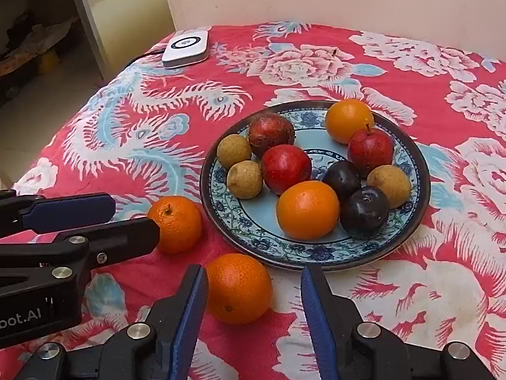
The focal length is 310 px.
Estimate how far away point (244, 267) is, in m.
0.137
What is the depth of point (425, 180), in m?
0.173
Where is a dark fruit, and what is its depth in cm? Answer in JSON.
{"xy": [365, 212], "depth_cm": 15.0}
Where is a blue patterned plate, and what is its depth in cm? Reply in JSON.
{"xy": [248, 223], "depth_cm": 18.3}
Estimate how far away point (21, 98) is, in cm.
201.2
